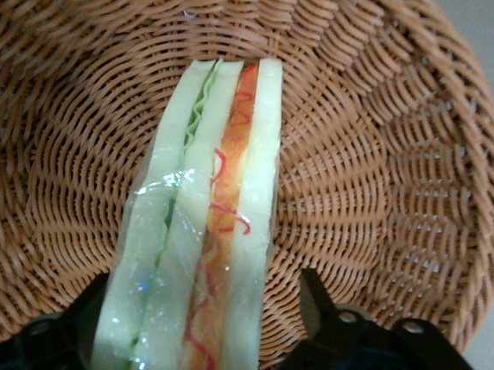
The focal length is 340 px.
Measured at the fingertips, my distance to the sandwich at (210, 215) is 60 mm.
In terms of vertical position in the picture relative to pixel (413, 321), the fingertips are further up.
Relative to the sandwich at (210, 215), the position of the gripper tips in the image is lower.
